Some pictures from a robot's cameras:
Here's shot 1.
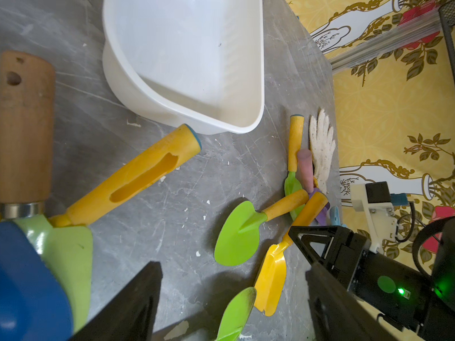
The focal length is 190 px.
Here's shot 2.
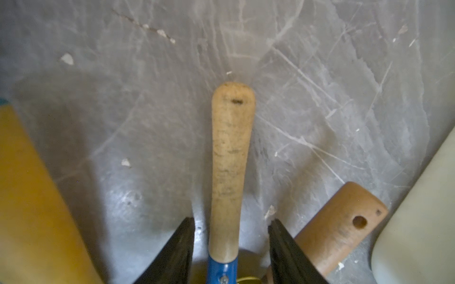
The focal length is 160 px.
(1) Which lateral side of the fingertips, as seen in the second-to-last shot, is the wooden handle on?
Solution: left
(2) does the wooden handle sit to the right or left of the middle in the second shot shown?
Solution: right
